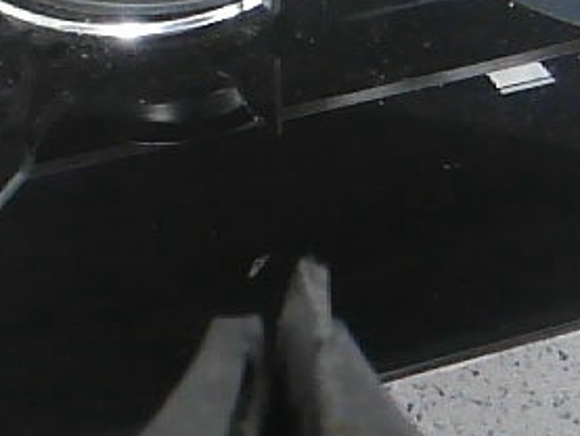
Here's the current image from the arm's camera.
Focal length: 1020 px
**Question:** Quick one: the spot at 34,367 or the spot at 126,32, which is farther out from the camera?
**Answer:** spot at 126,32

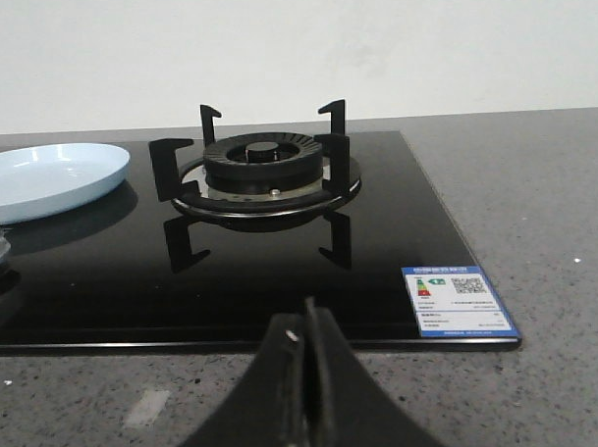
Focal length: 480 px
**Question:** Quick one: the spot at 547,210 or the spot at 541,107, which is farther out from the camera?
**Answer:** spot at 541,107

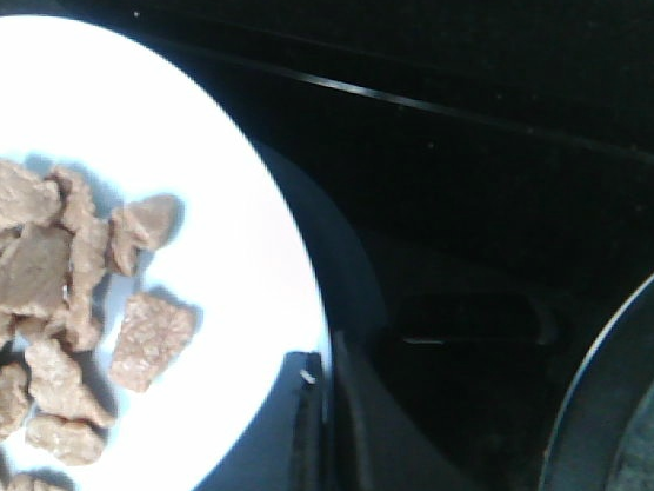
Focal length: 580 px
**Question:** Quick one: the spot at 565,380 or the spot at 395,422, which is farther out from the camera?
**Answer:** spot at 565,380

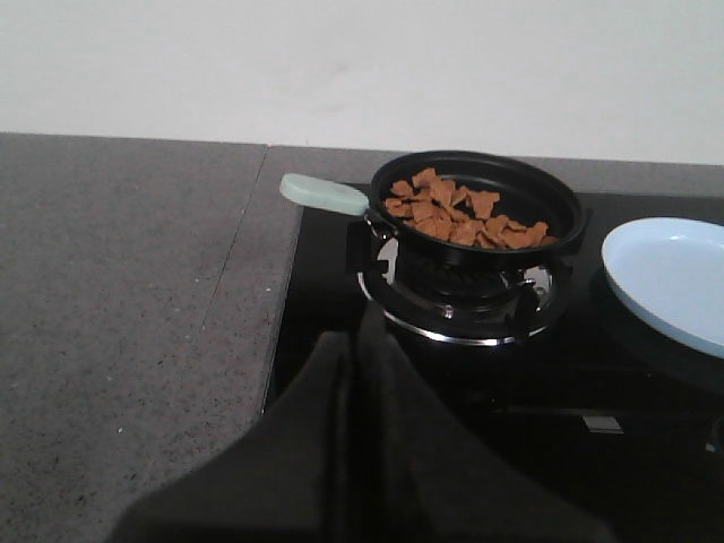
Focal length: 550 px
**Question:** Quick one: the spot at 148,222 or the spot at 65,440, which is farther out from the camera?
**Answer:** spot at 148,222

